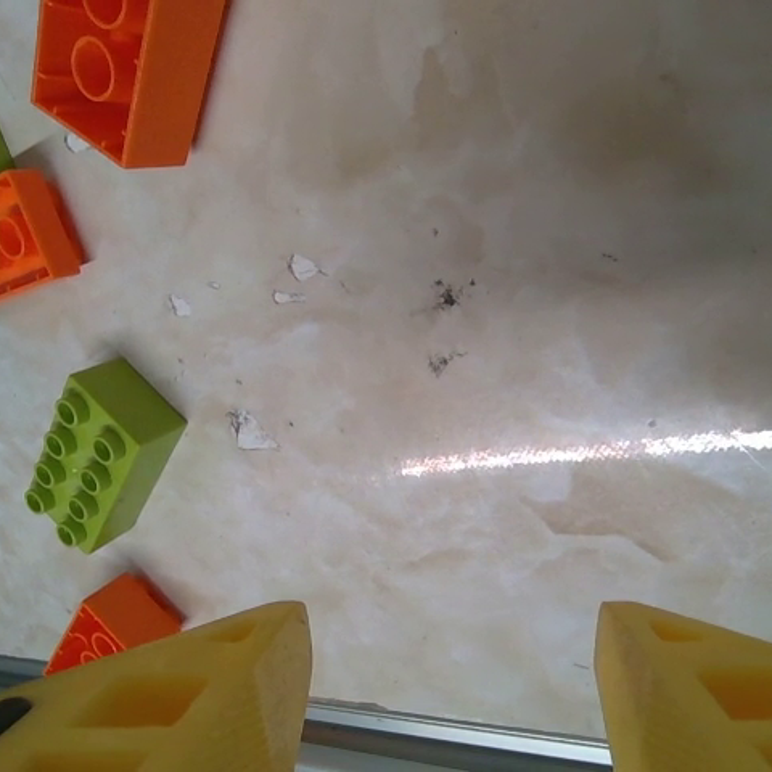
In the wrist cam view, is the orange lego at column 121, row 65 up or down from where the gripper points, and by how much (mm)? 77 up
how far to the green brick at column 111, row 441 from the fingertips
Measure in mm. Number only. 137
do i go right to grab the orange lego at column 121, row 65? No.
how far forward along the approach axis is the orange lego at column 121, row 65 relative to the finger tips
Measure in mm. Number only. 88
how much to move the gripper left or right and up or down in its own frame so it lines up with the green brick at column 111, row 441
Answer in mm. 100 left and 21 down
